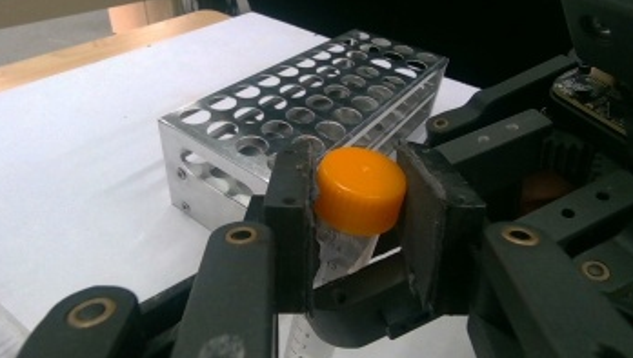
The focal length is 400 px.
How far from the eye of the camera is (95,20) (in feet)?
7.224

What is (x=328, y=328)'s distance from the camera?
99 mm

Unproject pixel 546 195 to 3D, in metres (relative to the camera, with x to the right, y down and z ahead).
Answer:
(0.079, 0.006, 0.136)

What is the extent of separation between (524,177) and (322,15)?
1.250 m

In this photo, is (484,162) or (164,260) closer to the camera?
(484,162)

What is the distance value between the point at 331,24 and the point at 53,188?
3.690ft

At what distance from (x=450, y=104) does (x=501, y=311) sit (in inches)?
15.81

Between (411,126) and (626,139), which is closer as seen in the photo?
(626,139)

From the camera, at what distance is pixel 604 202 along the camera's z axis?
0.322ft

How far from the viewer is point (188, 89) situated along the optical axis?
0.413 meters

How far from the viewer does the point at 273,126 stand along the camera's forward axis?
0.803 feet

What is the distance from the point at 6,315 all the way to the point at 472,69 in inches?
42.59

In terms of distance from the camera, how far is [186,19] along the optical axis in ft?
2.020

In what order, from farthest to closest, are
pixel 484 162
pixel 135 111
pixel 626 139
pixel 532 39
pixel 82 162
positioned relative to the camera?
pixel 532 39
pixel 135 111
pixel 82 162
pixel 484 162
pixel 626 139

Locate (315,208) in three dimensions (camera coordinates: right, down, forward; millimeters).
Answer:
(0, 7, 99)

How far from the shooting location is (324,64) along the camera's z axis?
323 millimetres

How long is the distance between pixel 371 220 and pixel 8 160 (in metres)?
0.329

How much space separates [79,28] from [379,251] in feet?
8.306

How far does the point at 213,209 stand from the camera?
0.837 feet

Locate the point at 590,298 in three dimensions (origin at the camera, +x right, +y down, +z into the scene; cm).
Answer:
(3.8, 1.7, 5.6)

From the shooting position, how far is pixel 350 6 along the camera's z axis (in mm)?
1178

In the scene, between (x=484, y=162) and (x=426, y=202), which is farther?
(x=484, y=162)

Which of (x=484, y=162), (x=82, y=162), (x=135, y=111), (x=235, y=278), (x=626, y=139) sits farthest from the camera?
(x=135, y=111)
